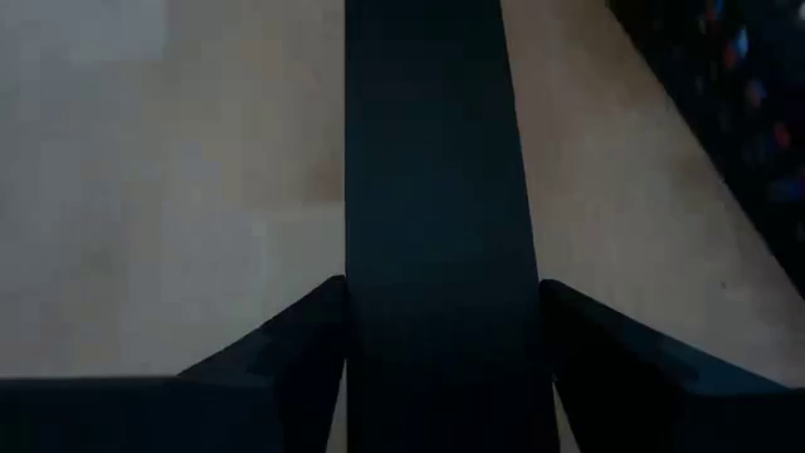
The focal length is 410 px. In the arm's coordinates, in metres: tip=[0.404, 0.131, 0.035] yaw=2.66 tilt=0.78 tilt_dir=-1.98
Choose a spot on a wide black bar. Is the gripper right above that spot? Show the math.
Wide black bar: at (450, 379)
Where the gripper would land: (441, 297)
Offset right in the picture ≈ 0.001 m
Offset up in the picture ≈ -0.021 m
Picture right, in the arm's axes = (cos(yaw), sin(yaw)) = (cos(2.66), sin(2.66)) = (-0.886, 0.463)
Picture up, in the arm's axes = (-sin(yaw), cos(yaw)) = (-0.463, -0.886)
Move = offset right · picture right + offset up · picture up = 0.001 · (-0.886, 0.463) + (-0.021) · (-0.463, -0.886) = (0.009, 0.019) m
Target = tip + move = (0.404, 0.131) + (0.009, 0.019) = (0.413, 0.150) m
Length of the move = √(0.009² + 0.019²) = 0.021 m
Lined up (within 0.02 m)? 0.021 ≥ 0.02, so no
